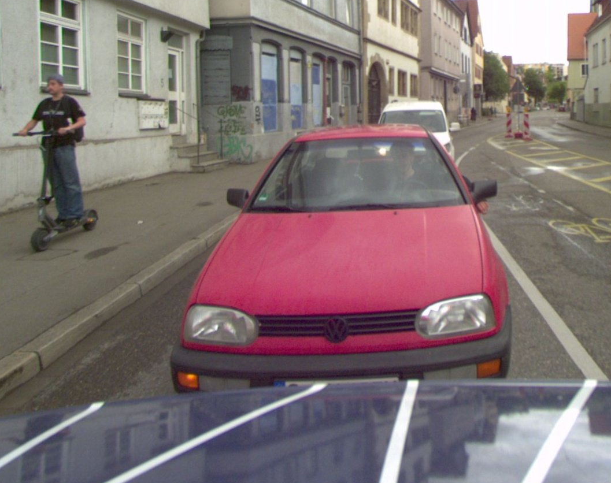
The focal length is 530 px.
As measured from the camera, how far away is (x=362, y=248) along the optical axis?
3.08 metres

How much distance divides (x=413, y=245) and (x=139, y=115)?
9.59 m

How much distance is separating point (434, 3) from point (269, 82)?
79.9ft

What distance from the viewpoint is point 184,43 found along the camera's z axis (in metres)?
13.3

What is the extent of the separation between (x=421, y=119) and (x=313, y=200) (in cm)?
712

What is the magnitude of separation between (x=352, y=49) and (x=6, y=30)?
15.6m

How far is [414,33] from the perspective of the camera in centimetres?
3036

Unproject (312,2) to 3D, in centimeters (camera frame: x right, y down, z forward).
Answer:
(21, -832, 1767)

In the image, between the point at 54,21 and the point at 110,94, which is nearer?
the point at 54,21

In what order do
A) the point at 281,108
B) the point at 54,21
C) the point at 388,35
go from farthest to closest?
1. the point at 388,35
2. the point at 281,108
3. the point at 54,21

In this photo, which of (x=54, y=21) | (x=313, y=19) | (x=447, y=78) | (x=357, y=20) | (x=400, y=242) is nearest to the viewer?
(x=400, y=242)

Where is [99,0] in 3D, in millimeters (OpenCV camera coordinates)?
(-3624, -4302, 9635)

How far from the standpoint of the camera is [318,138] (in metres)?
18.6

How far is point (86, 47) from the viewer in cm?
968

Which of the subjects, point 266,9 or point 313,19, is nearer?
point 266,9

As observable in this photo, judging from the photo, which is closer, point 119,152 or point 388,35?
point 119,152

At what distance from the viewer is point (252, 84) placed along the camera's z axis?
46.6 ft

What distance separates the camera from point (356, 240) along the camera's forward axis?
126 inches

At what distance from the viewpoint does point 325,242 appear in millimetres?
3285

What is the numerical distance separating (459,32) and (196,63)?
1429 inches

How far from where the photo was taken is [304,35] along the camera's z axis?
16916 mm

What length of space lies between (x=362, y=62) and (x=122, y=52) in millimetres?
13917

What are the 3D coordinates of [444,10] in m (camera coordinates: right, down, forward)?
(10.73, -17.63, 37.16)
